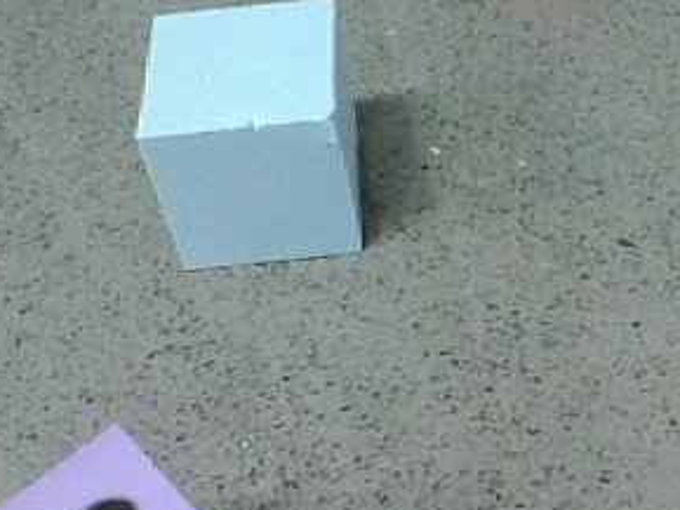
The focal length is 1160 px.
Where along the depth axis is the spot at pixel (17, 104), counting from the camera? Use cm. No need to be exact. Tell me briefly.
The depth of the spot at pixel (17, 104) is 47 cm.

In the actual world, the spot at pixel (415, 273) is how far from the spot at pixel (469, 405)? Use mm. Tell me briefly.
The spot at pixel (415, 273) and the spot at pixel (469, 405) are 56 mm apart.

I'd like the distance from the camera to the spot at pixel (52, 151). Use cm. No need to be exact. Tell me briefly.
Along the camera's viewing axis, the spot at pixel (52, 151) is 45 cm out.

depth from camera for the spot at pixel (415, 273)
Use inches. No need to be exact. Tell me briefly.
The z-distance from the camera to the spot at pixel (415, 273) is 15 in.

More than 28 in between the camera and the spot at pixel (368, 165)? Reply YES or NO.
NO.

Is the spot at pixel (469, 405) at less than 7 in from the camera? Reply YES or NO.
NO.

